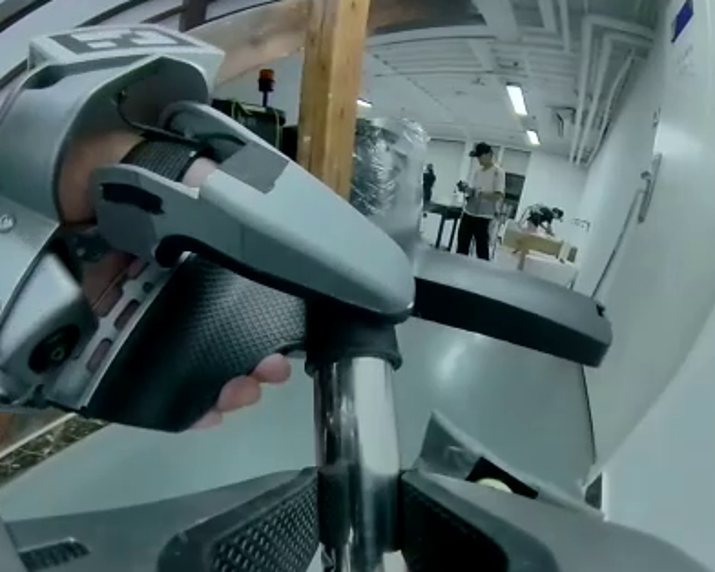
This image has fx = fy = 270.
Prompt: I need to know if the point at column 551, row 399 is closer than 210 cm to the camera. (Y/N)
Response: Y

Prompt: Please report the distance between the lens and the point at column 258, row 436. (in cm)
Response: 77.5 cm

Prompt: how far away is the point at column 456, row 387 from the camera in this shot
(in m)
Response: 1.095 m

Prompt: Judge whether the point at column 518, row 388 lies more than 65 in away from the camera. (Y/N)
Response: N

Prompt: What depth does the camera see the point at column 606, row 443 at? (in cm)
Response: 61.1 cm

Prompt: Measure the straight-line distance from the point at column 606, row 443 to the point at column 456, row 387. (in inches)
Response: 24.6 in

